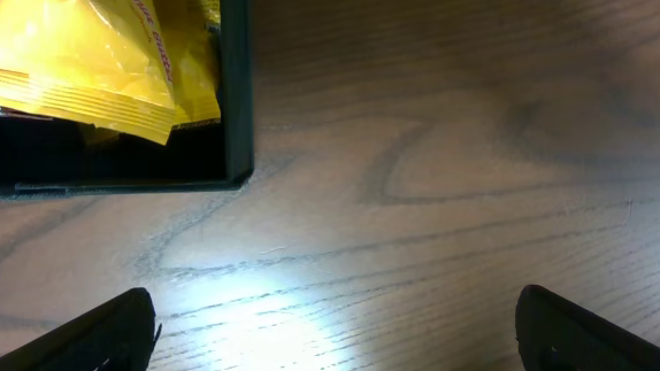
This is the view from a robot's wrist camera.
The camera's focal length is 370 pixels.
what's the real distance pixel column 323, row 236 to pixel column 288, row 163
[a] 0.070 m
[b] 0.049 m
b
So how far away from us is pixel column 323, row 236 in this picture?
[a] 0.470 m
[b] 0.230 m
b
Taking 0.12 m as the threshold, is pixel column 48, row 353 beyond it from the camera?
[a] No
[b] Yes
a
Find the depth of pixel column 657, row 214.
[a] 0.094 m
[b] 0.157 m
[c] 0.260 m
c
